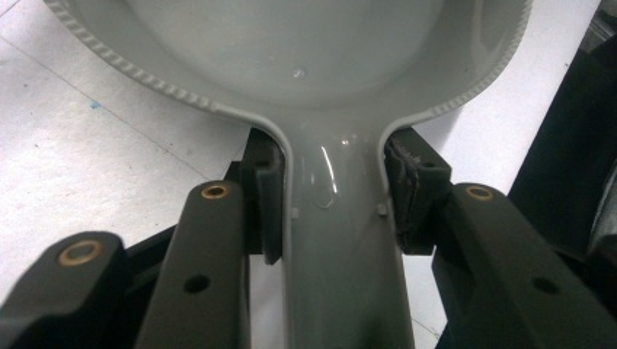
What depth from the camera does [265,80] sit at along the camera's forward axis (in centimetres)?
11.3

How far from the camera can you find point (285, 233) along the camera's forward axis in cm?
8.6

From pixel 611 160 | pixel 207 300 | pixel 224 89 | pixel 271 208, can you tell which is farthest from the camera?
pixel 611 160

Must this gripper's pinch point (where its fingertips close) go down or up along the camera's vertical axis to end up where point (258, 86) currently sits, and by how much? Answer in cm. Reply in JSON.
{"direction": "up", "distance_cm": 2.6}

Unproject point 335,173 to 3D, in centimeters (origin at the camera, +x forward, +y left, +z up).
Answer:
(9.2, -0.8, 0.0)

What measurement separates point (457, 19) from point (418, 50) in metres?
0.018

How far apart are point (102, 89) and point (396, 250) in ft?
0.376

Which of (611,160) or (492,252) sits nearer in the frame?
(492,252)

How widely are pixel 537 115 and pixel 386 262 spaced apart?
0.407 ft

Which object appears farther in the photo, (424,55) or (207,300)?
(424,55)

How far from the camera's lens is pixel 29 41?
111 mm

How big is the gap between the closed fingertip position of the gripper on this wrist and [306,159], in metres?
0.016

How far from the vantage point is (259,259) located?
0.113 m

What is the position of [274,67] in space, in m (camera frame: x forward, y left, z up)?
(0.115, 0.013, 0.039)

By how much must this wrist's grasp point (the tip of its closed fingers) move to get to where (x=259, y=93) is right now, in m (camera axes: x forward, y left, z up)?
(0.003, 0.022, 0.024)

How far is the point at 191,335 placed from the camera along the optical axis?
0.045 metres

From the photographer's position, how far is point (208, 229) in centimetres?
6.5

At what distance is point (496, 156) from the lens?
0.143 metres

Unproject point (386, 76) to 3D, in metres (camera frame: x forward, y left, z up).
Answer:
(0.121, -0.030, 0.038)

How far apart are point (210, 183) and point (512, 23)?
0.368 ft

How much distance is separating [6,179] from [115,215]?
0.035m

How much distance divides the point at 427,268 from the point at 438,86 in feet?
0.236

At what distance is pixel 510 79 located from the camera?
0.152 meters

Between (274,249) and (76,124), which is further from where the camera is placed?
(76,124)

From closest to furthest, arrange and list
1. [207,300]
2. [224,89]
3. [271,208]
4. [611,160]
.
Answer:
1. [207,300]
2. [271,208]
3. [224,89]
4. [611,160]

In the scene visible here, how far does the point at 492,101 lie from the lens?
14.7cm

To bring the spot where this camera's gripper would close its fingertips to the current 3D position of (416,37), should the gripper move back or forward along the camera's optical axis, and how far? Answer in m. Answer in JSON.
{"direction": "forward", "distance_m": 0.019}
